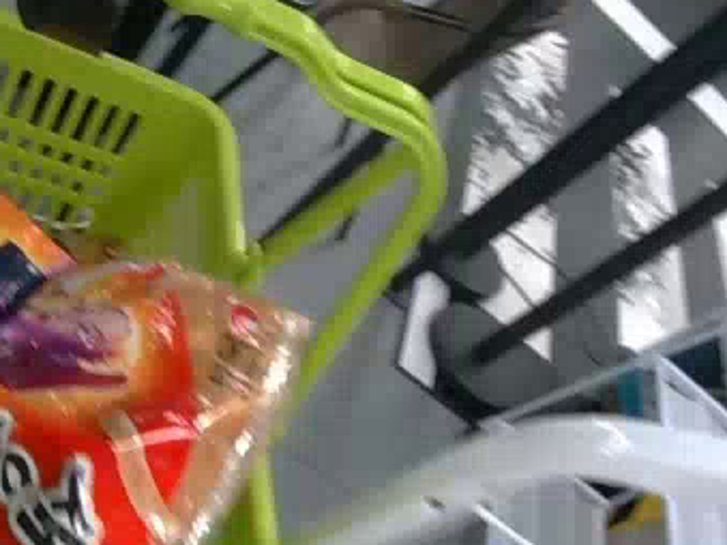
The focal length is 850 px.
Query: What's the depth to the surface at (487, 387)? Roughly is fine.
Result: 2.13 metres.
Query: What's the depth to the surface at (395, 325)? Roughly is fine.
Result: 2.13 metres.
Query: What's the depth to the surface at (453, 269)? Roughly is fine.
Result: 2.36 metres.
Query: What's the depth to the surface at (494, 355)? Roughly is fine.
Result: 2.18 metres.
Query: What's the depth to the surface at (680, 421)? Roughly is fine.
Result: 1.78 metres.
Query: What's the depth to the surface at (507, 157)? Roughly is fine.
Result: 2.99 metres.
